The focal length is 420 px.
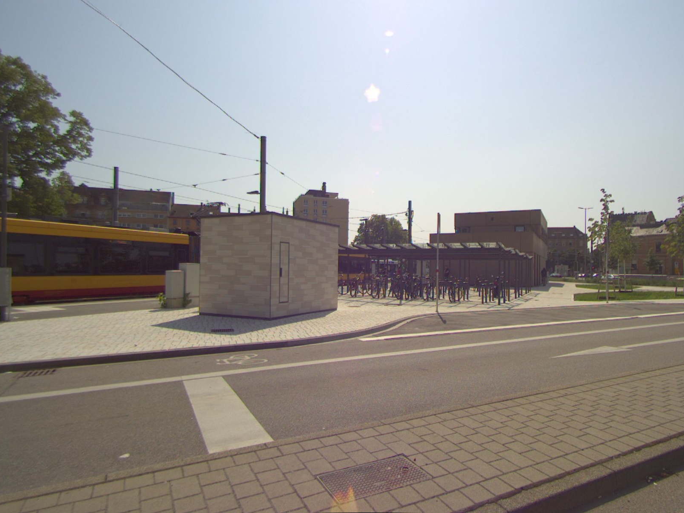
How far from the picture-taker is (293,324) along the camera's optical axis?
32.7 ft

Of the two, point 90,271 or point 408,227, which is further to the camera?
point 408,227

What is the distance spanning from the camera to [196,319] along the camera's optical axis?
444 inches

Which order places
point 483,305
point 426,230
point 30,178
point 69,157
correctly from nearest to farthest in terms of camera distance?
point 483,305 → point 426,230 → point 30,178 → point 69,157

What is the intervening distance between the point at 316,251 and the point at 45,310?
7.72m

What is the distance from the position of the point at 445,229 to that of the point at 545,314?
26.1 meters

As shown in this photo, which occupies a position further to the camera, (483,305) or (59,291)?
(59,291)

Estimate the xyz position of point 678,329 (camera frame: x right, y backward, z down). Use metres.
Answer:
(7.78, -9.25, 1.62)

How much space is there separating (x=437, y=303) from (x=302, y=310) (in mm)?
5860

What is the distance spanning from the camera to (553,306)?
49.0 feet

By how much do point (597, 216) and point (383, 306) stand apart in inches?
638

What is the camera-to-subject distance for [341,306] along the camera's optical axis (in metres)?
14.7

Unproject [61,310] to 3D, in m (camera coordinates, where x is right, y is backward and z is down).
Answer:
(-7.83, -12.30, 1.44)

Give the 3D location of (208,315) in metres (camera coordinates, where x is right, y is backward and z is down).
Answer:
(-3.72, -12.03, 1.59)

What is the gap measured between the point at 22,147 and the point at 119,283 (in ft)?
96.3

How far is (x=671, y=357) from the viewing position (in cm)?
590

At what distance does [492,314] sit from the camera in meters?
12.4

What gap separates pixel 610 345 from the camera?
7.31 metres

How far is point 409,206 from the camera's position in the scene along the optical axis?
36.2 m

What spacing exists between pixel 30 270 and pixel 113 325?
32.3 feet

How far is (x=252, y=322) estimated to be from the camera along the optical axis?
35.5 ft

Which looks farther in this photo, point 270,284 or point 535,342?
point 270,284

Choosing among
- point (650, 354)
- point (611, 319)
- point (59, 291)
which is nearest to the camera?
point (650, 354)
